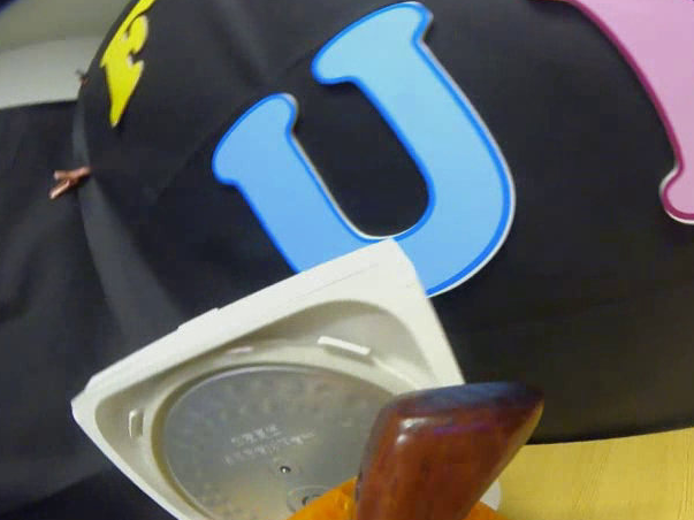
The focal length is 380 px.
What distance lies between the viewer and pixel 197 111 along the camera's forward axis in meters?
0.428

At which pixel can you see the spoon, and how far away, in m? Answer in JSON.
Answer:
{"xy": [431, 480], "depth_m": 0.055}

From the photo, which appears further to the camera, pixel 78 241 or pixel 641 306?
pixel 78 241

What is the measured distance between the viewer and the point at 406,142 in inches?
12.37

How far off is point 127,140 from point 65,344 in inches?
17.84

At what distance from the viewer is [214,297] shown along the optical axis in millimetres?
550

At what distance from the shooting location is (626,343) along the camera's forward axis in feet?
0.933

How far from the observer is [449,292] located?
1.162 ft

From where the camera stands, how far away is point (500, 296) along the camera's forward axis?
1.083ft

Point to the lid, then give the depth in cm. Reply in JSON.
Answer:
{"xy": [269, 411], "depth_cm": 16.8}

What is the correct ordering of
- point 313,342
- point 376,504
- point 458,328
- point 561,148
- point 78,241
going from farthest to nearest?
point 78,241
point 458,328
point 561,148
point 313,342
point 376,504

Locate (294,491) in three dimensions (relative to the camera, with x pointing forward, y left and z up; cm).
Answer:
(18.0, 3.6, -15.5)

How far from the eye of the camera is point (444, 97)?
281mm

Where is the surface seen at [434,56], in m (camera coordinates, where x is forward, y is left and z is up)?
(0.272, -0.069, 0.206)

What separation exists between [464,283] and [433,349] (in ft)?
0.674

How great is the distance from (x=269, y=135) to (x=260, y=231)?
13.5 cm

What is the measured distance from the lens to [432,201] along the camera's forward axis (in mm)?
324

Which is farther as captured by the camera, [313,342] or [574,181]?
[574,181]

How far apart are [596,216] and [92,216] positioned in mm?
871
